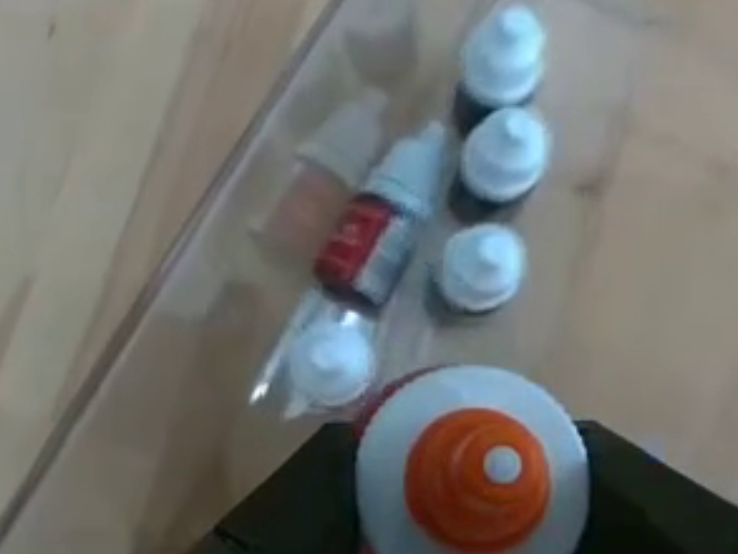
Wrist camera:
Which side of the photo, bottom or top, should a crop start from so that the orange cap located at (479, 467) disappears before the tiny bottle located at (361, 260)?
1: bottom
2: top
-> 1
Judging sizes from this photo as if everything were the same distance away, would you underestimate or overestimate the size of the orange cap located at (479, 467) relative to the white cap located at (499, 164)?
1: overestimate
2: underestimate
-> 1
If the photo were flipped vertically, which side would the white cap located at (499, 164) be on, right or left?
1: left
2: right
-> 2
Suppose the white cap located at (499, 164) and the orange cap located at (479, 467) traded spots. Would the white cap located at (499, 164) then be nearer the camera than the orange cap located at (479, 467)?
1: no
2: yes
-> 2
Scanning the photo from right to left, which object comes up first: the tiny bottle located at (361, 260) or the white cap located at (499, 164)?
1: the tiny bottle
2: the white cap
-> 2
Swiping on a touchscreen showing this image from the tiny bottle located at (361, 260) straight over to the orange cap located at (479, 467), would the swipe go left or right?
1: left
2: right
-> 2
